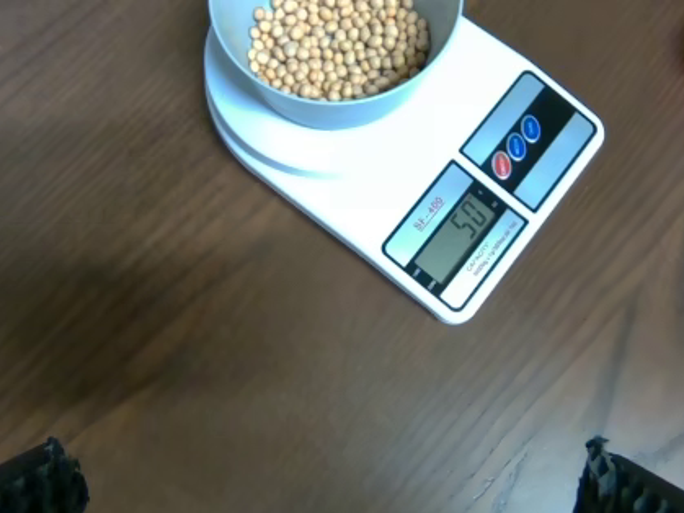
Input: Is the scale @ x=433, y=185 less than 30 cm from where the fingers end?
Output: yes
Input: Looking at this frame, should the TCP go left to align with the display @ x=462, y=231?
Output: no
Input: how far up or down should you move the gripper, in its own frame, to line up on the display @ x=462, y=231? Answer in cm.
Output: 2.5 cm down
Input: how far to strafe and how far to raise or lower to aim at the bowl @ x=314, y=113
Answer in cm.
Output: 0.9 cm left, then 3.9 cm up
